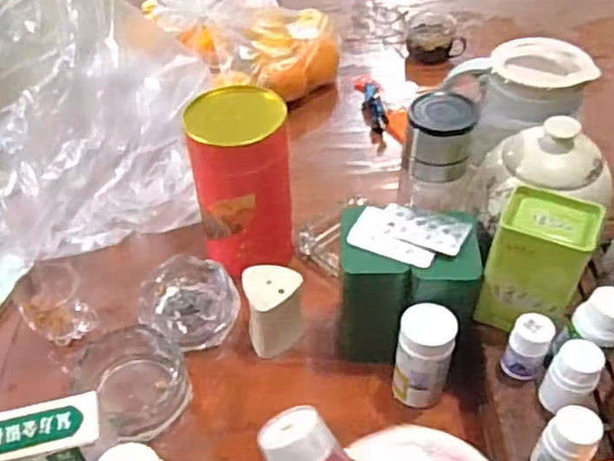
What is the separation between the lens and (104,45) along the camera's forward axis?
76.3cm

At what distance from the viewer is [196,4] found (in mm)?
1032

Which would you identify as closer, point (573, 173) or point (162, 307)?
point (573, 173)

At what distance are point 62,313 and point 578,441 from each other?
1.688 feet

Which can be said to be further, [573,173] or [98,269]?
[98,269]

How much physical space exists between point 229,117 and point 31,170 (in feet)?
0.756

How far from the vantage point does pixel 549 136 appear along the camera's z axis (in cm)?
61.5

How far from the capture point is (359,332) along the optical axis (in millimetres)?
649

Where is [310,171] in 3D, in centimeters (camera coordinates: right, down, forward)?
(0.2, -7.9, 94.2)

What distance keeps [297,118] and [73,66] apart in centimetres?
37.7

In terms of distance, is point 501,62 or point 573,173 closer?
point 573,173

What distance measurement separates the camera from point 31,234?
748 mm

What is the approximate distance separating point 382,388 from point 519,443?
162mm

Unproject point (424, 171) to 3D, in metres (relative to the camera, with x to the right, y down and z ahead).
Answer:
(0.109, -0.052, 0.640)

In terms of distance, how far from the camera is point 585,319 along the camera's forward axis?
1.826 ft

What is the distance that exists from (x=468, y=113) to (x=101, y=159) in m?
0.413

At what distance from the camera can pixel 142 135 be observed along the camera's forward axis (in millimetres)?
811

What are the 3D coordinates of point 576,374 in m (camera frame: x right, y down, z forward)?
(0.210, 0.116, 0.519)

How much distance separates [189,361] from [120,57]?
37.0 centimetres

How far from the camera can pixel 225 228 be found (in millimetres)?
728

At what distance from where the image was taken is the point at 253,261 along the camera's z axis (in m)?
0.737
